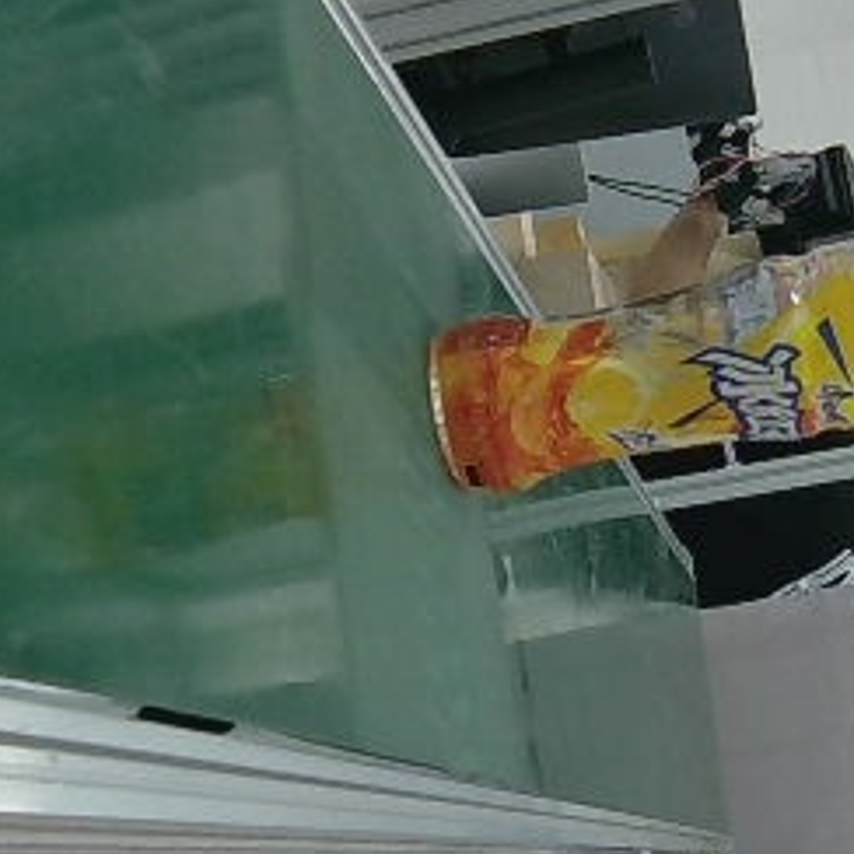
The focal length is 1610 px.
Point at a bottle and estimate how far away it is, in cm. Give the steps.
Location: (831, 337)
Edge pixels: (725, 276), (754, 438)
Size in the image = sqrt((754 - 725)^2 + (438 - 276)^2) = 165 px
Actual size ≈ 6.0 cm
Depth = focal length * actual size / size in the image = 1610 * 6.0 / 165 = 58.5 cm
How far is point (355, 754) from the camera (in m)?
0.420
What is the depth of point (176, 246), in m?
0.347
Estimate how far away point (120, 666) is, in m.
0.288
